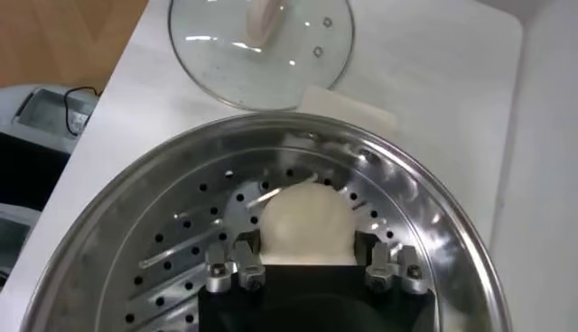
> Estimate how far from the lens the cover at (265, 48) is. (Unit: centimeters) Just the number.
44.4
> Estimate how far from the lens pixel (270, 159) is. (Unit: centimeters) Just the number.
26.6
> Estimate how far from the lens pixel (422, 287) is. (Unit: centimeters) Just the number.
14.0
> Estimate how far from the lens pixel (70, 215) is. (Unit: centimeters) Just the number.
37.8
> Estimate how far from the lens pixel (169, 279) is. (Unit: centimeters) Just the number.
23.9
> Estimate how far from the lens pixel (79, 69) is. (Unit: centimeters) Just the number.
116.6
